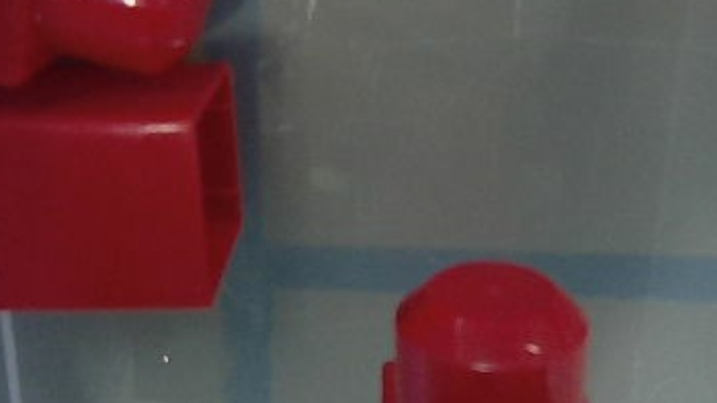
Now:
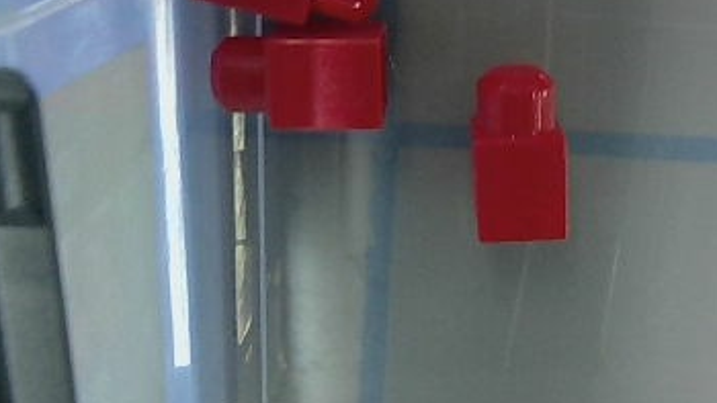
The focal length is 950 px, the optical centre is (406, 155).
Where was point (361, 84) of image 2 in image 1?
[164, 213]
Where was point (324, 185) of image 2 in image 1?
[137, 361]
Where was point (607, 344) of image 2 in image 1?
out of view
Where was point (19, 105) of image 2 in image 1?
out of view
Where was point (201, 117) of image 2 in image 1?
out of view
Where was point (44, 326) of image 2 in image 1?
out of view
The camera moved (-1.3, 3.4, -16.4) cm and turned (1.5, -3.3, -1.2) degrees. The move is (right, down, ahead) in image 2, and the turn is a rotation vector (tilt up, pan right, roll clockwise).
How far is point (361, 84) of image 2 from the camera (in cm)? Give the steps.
In image 1: (164, 213)
Lens distortion: small
With the camera's turn undone = (164, 213) rotated by (-1.5, 3.3, 1.2) degrees = (220, 233)
Shift in y = 233 − 84 = 149 px
Pixels from centre = 233 − 155 = 78 px
Depth = (focal length × move down − pixels from centre × move ahead) / shift = (950 × 3.4 − 78 × (-16.4)) / 149 = (3230 − (-1279.2)) / 149 = 4509.2 / 149 = 30.3 cm
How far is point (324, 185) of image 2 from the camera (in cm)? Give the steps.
In image 1: (137, 361)
Lens distortion: small
With the camera's turn undone = (137, 361) rotated by (-1.5, 3.3, 1.2) degrees = (189, 379)
Shift in y = 379 − 185 = 194 px
Pixels from centre = 379 − 155 = 224 px
Depth = (focal length × move down − pixels from centre × move ahead) / shift = (950 × 3.4 − 224 × (-16.4)) / 194 = (3230 − (-3673.6)) / 194 = 6903.6 / 194 = 35.6 cm
